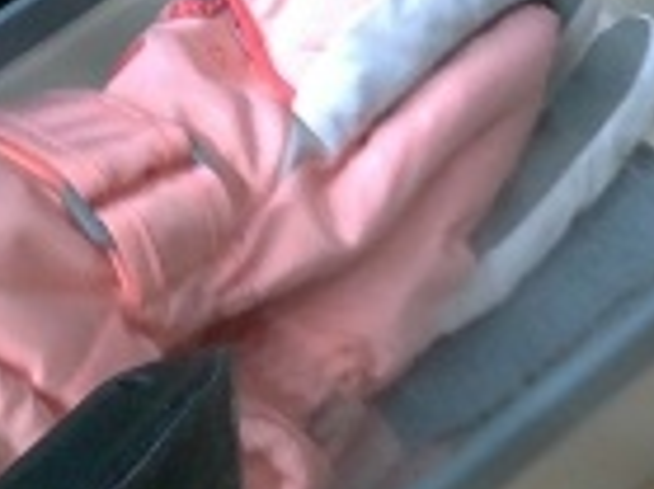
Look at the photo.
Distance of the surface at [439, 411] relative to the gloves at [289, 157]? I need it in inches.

about 4.4 inches

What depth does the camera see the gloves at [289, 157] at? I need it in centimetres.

about 19.2 centimetres

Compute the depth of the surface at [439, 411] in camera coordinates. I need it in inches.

about 10.9 inches

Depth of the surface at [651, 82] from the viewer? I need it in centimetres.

about 26.8 centimetres

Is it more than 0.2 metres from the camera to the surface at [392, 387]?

yes

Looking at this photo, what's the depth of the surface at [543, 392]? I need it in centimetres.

about 17.4 centimetres

